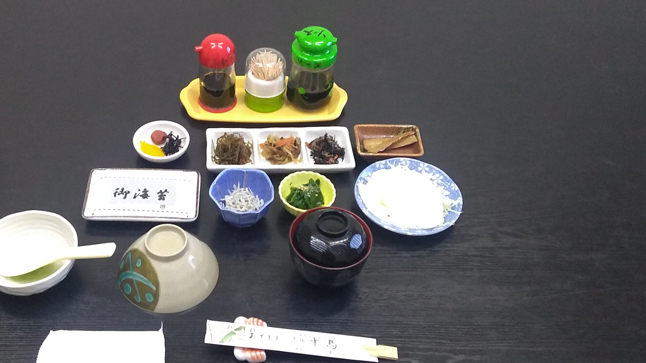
Q: Find out if the yellow plastic condiment tray is farther than 200 centimetres from the camera
Write 1 for yes and 0 for no.
A: 0
Q: Find out if the three-compartment dish @ <306, 145> is farther than 200 centimetres from the camera
Write 1 for yes and 0 for no.
A: 0
Q: Find out if the white rectangular divided plate @ <283, 132> is farther than 150 centimetres from the camera
Write 1 for yes and 0 for no.
A: 0
